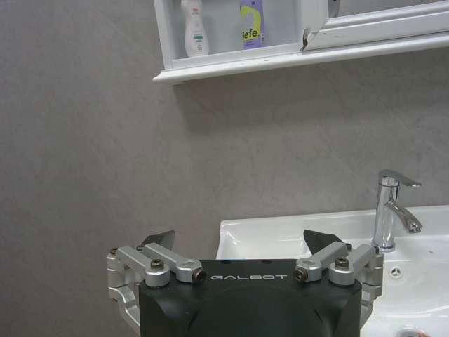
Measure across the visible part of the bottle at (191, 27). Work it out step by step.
Real size ≈ 3.8 cm
Opposite edges: (185, 28), (203, 26)
Apparent size = sqrt((203 - 185)^2 + (28 - 26)^2) = 18 px
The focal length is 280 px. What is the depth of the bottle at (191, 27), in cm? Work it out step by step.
Distance = focal length * real size / apparent size = 280 * 3.8 / 18 = 59.1 cm
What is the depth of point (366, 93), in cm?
62.7
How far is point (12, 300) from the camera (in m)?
0.904
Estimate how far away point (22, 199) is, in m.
0.795
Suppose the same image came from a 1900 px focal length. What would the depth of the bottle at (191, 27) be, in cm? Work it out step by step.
Distance = focal length * real size / apparent size = 1900 * 3.8 / 18 = 401.1 cm
